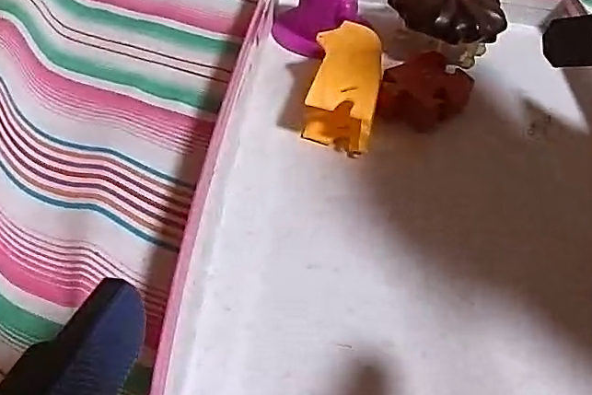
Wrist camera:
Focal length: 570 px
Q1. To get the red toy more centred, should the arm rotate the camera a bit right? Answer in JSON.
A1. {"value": "yes"}

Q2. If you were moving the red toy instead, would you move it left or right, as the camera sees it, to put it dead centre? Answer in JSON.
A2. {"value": "left"}

